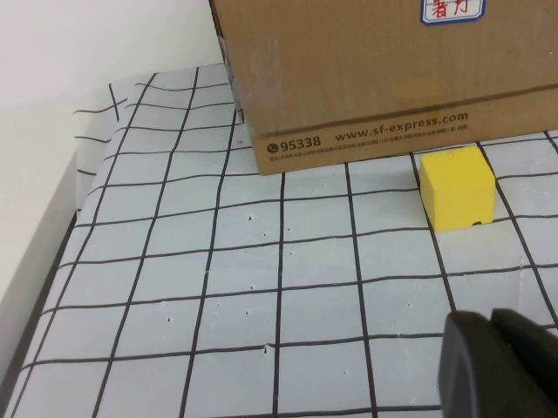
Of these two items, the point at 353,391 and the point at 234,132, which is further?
the point at 234,132

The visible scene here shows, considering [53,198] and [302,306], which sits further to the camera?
[53,198]

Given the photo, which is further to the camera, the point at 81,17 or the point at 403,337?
the point at 81,17

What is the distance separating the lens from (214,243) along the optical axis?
35.5 centimetres

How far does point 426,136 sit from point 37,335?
28.9 centimetres

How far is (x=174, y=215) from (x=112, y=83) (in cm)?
25.9

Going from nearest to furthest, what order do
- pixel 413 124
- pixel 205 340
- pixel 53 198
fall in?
pixel 205 340
pixel 413 124
pixel 53 198

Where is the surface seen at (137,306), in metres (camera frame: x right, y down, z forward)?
(-0.085, 0.056, 0.325)

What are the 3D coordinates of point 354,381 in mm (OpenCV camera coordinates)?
(38, 82, 260)

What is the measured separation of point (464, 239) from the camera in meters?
0.32

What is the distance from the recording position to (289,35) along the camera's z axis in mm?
324

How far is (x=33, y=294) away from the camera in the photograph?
0.39m

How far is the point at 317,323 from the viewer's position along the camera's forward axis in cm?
29.0

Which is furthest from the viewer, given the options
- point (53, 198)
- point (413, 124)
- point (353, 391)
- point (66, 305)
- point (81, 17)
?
point (81, 17)

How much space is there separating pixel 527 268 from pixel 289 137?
0.18 meters

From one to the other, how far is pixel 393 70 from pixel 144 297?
21.5cm

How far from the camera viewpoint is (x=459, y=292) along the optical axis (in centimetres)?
28.9

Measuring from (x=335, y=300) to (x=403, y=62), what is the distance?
0.16 m

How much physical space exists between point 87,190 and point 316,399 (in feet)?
1.04

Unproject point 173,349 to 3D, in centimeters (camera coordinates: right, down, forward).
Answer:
(-5.7, 7.5, 29.5)

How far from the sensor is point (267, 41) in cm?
32.6

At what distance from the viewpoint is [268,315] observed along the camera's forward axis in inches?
11.84

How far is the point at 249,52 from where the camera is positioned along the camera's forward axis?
330 mm
